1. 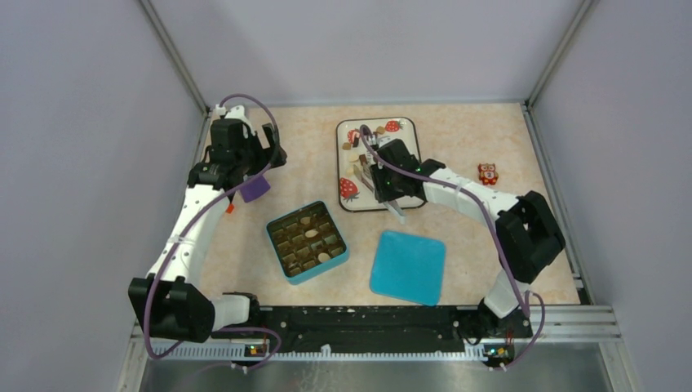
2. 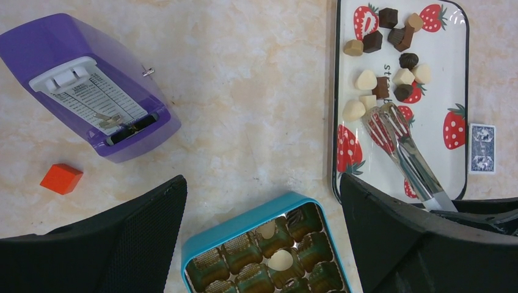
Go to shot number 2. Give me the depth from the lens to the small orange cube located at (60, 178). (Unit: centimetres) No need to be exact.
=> 28 centimetres or so.
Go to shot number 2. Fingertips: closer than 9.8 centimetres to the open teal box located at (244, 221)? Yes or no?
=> no
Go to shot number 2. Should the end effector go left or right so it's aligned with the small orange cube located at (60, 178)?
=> Left, as far as I can tell.
